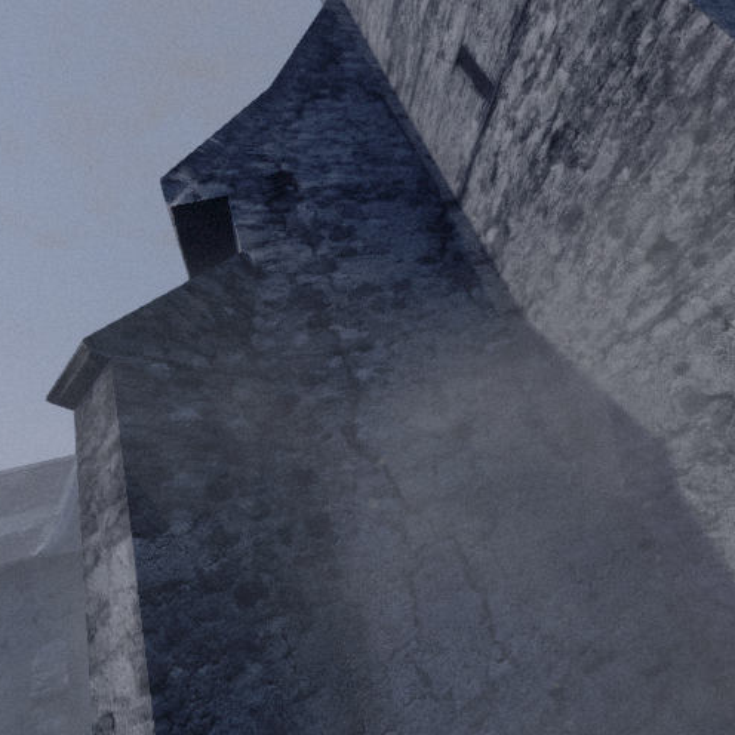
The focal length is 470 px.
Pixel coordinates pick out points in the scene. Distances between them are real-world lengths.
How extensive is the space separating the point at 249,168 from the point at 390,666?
4.69 metres

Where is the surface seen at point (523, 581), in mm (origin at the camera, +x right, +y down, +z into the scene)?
(1111, 1518, 3235)

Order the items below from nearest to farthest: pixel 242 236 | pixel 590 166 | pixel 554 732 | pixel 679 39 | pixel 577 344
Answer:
pixel 679 39
pixel 554 732
pixel 590 166
pixel 577 344
pixel 242 236

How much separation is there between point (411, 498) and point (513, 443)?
0.99m

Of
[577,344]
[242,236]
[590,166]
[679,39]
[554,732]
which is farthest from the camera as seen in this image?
[242,236]

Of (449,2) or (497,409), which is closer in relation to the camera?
(497,409)

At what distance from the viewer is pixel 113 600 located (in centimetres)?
248

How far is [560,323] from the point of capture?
4005mm

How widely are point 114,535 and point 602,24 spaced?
427 centimetres

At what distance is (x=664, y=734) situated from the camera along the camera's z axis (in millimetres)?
2823

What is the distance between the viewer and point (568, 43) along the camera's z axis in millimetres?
3362

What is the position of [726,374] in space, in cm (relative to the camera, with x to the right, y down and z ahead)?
(215, 4, 267)

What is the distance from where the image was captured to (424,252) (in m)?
4.81

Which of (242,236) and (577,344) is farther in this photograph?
(242,236)

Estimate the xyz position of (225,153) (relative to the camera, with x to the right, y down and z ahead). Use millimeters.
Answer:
(-1456, -2228, 5153)

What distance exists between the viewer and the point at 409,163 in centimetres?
553

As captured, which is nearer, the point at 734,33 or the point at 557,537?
the point at 734,33

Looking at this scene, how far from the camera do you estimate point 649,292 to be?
10.1ft

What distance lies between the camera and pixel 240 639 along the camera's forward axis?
8.28ft

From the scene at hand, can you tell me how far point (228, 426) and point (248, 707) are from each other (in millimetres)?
1612

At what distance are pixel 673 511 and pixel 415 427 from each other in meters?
1.98

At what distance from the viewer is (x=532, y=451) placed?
148 inches

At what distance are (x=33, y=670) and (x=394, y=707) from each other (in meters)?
12.9
